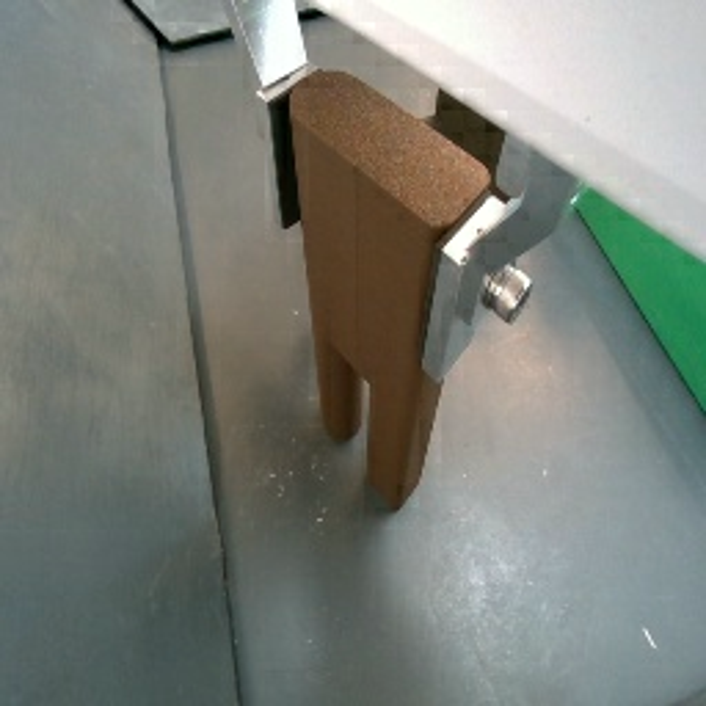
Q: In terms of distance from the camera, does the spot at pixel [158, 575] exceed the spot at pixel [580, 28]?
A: yes
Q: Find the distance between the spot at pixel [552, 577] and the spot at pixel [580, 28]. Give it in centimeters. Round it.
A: 20
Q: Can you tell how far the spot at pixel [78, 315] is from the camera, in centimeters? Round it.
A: 22
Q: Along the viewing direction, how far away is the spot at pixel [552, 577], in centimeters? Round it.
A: 21
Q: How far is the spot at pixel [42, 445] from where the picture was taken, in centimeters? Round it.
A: 18
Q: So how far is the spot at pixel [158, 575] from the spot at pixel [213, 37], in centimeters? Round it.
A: 40
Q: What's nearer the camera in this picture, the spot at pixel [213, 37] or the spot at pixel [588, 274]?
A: spot at pixel [588, 274]
